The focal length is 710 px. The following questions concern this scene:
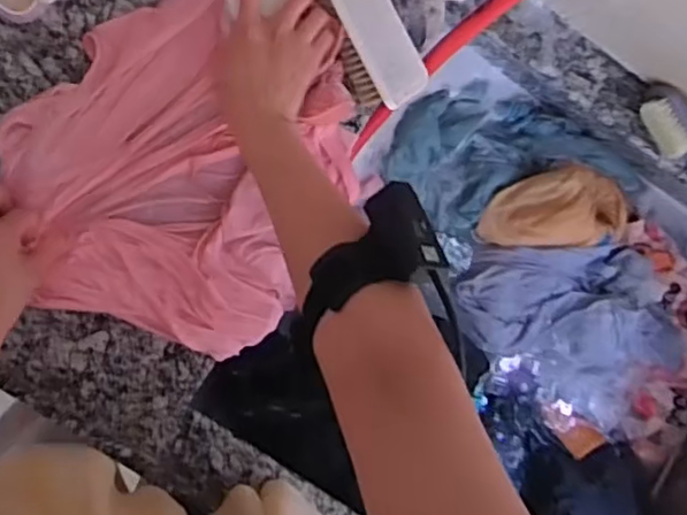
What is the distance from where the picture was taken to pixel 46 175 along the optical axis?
580 millimetres

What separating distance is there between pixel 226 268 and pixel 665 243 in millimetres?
581

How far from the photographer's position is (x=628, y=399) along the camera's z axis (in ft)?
3.18

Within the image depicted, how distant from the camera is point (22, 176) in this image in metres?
0.58

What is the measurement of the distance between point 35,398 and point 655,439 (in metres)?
0.73

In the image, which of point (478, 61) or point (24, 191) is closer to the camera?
point (24, 191)

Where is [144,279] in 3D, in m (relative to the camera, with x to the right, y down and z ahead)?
(-0.175, 0.020, 0.608)

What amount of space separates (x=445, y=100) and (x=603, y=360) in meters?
0.37

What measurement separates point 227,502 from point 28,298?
9.81 inches

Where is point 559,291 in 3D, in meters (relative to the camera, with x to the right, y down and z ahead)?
(0.247, 0.033, 0.913)

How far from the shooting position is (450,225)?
2.859 ft

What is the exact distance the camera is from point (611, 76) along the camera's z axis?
30.59 inches

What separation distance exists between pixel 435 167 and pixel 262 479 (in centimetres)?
39.6

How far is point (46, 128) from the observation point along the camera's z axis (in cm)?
57.1

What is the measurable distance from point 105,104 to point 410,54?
0.29m

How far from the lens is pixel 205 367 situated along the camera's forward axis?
658 millimetres

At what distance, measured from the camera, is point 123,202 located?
24.04 inches

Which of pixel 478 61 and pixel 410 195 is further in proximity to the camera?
pixel 478 61

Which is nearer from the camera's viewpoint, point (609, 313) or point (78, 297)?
point (78, 297)

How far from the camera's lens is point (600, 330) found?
0.91 meters

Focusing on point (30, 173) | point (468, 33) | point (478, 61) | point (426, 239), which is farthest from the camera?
point (478, 61)

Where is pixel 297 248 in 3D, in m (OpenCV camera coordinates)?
(-0.037, -0.008, 0.542)

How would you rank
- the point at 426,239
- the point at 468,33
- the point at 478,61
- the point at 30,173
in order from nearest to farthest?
the point at 426,239, the point at 30,173, the point at 468,33, the point at 478,61
